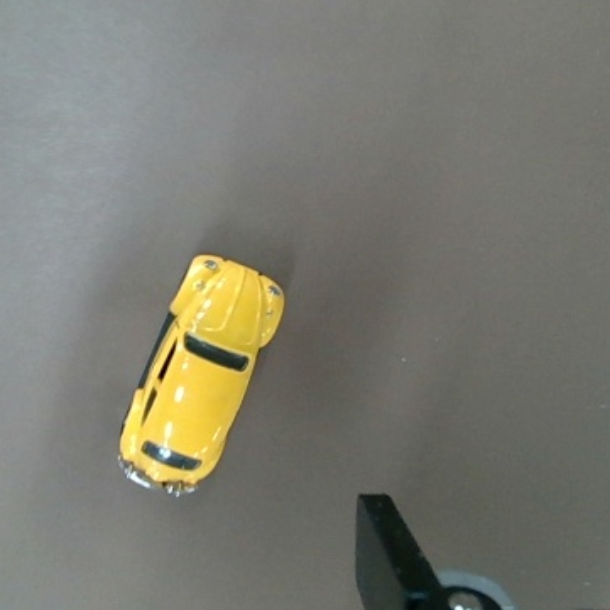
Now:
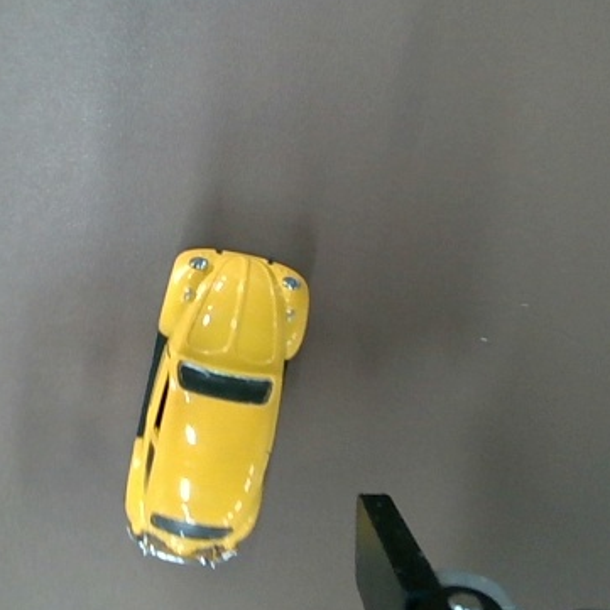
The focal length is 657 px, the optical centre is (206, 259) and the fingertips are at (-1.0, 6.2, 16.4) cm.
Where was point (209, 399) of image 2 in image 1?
[203, 361]
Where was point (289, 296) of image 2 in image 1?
[271, 300]
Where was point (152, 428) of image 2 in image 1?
[156, 378]
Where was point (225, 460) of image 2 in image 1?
[205, 410]
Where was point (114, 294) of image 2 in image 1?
[139, 278]
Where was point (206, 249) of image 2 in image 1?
[216, 256]
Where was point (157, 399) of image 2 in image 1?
[163, 357]
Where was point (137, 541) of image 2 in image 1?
[124, 467]
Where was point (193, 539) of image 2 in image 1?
[169, 467]
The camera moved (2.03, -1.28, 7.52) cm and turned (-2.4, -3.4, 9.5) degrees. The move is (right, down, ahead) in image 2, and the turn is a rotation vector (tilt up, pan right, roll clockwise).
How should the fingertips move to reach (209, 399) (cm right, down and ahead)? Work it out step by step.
Same point in image 1: (203, 361)
Lens distortion: small
Corrected for the turn = (203, 361) rotated by (2.4, 3.4, -9.5) degrees = (256, 329)
Parallax in y = 329 - 399 = -70 px
Pixels from centre = 329 - 259 = 70 px
Depth = (focal length × move down - pixels from centre × move ahead) / parallax = (657 × (-1.28) - 70 × 7.52) / (-70) = (-840.96 - 526.4) / (-70) = -1367.36 / (-70) = 19.5 cm
Right of the camera = (x - centre x) × depth / focal length = (209 - 206) × 19.5 / 657 = 0.1 cm
Down from the camera = (y - centre y) × depth / focal length = (399 - 259) × 19.5 / 657 = 4.2 cm
Offset = (right, down, depth) - fingertips = (0.1, 4.2, 19.5) - (-1.0, 6.2, 16.4) = (1.1, -2.0, 3.1) cm
Between the fingers? no
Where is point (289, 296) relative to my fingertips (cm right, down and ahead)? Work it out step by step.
Same point in image 1: (271, 300)
Lens distortion: small
Corrected for the turn = (271, 300) rotated by (2.4, 3.4, -9.5) degrees = (314, 258)
Parallax in y = 258 - 296 = -38 px
Pixels from centre = 258 - 259 = -1 px
Depth = (focal length × move down - pixels from centre × move ahead) / parallax = (657 × (-1.28) - (-1) × 7.52) / (-38) = (-840.96 - (-7.52)) / (-38) = -833.44 / (-38) = 21.9 cm
Right of the camera = (x - centre x) × depth / focal length = (289 - 206) × 21.9 / 657 = 2.8 cm
Down from the camera = (y - centre y) × depth / focal length = (296 - 259) × 21.9 / 657 = 1.2 cm
Offset = (right, down, depth) - fingertips = (2.8, 1.2, 21.9) - (-1.0, 6.2, 16.4) = (3.8, -5.0, 5.5) cm
Between the fingers? no
